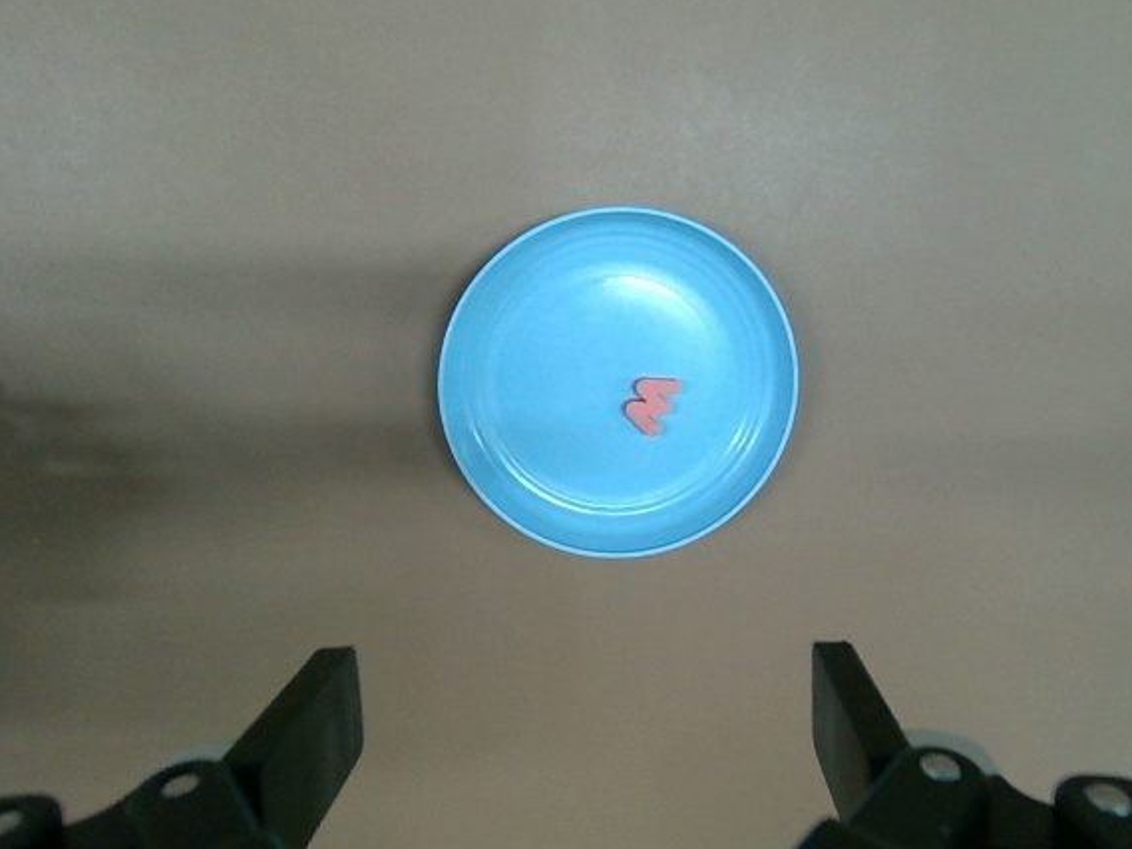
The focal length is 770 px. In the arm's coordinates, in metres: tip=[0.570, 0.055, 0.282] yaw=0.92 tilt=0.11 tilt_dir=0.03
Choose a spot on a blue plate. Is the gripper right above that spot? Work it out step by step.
Blue plate: pixel (619, 360)
Going straight down, the gripper lands at: (581, 384)
Error right in the image ~ 0.022 m
Error up in the image ~ 0.013 m
Image right, in the arm's axes = (cos(yaw), sin(yaw)) = (cos(0.92), sin(0.92)) = (0.606, 0.796)
Image up, in the arm's axes = (-sin(yaw), cos(yaw)) = (-0.796, 0.606)
Move = error right * image right + error up * image up = 0.022 * (0.606, 0.796) + 0.013 * (-0.796, 0.606) = (0.003, 0.025) m
New position = tip + move = (0.570, 0.055) + (0.003, 0.025) = (0.573, 0.080) m
Length of the move = sqrt(0.003**2 + 0.025**2) = 0.025 m
Lined up (within 0.02 m)? 0.025 >= 0.02, so no
